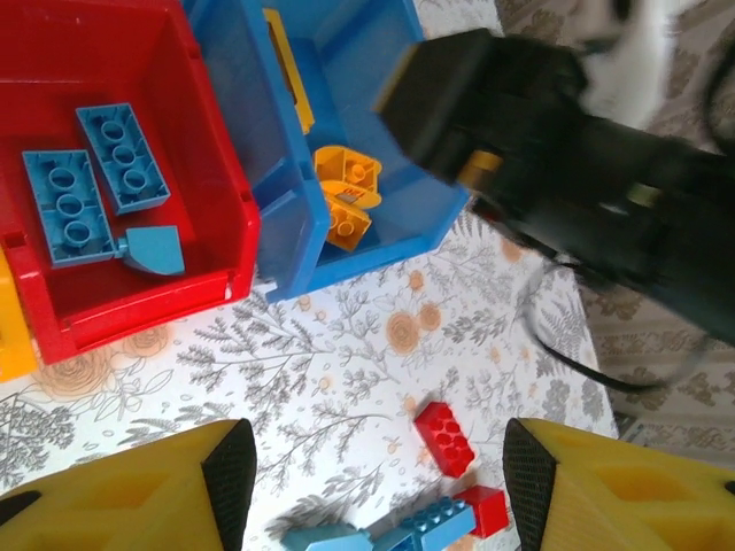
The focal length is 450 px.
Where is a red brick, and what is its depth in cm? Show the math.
Pixel: (442, 439)
Endpoints: (425, 402), (463, 474)
Apparent span = √((463 − 425)² + (474 − 402)²) = 81 px
Real span ≈ 7.3 cm
Depth = focal length × real span / apparent span = 450 × 7.3 / 81 = 40.6 cm
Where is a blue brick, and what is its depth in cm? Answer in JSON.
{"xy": [425, 526], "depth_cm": 36.0}
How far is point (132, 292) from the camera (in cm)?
28.2
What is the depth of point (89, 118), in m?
0.272
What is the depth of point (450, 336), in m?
0.461
